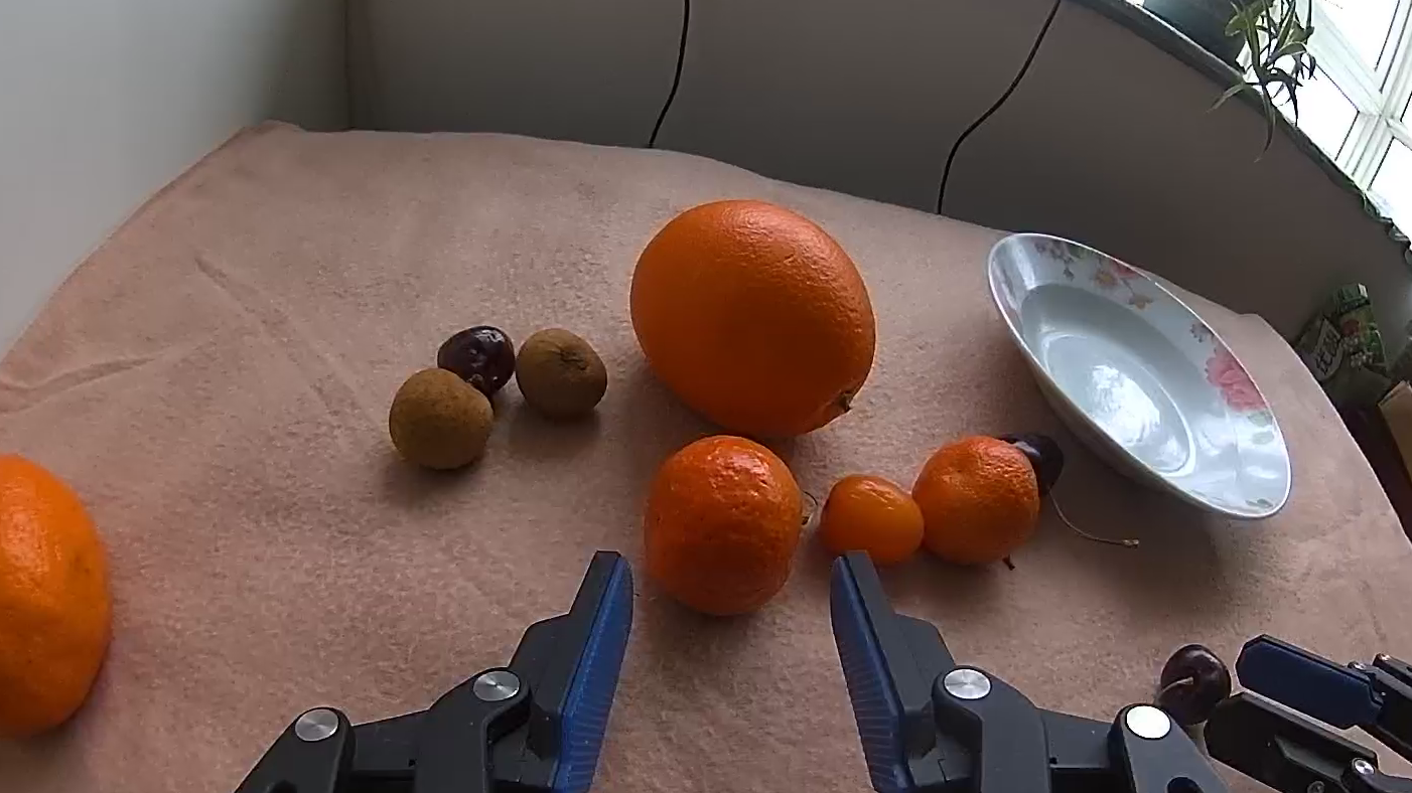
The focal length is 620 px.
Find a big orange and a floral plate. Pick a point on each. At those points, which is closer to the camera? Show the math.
Big orange: at (752, 315), depth ≈ 15.5 cm
Floral plate: at (1127, 364), depth ≈ 26.8 cm
Depths: 15.5 < 26.8
Answer: big orange
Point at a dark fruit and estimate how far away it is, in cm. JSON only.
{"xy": [478, 355], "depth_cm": 16.9}
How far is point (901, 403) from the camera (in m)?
0.21
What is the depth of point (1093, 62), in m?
0.39
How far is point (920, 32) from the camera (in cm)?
38.0
